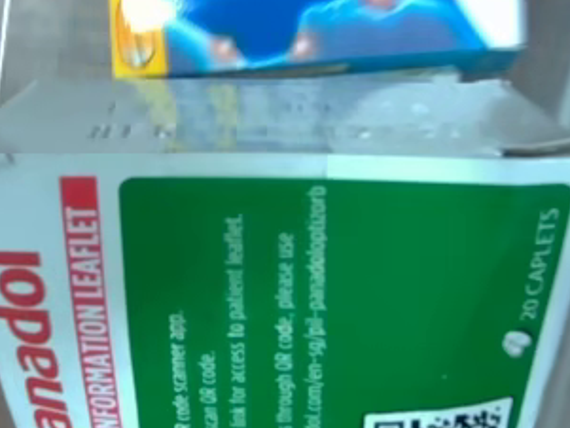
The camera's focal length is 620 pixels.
**Distance between the spot at pixel <324, 53> and the spot at pixel <555, 377> please
Report lengths in cm.**
About 13.6 cm apart.

**Give the depth of the spot at pixel <10, 42> relative to the camera. Report lengths in cm.**
Looks like 21.3 cm.

**Estimate how far from the lens the spot at pixel <555, 377> is. Report lengths in cm.**
It's 19.6 cm away.

**Is the spot at pixel <116, 190> less than 10 cm away from where the picture was taken? (yes/no)**
Yes.

**Distance between the spot at pixel <116, 190> and the spot at pixel <277, 271> please
Report lengths in cm.**
I get 1.5 cm.

**Which lies at a shorter distance from the camera: the spot at pixel <277, 271> or the spot at pixel <472, 38>?**
The spot at pixel <277, 271> is nearer.

**How much more distant from the viewpoint is the spot at pixel <324, 53> than the spot at pixel <80, 214> (cm)?**
The spot at pixel <324, 53> is 7.5 cm farther back.

**How much is the distance from the spot at pixel <80, 214> to the spot at pixel <472, 38> (cm)?**
9.7 cm or so.

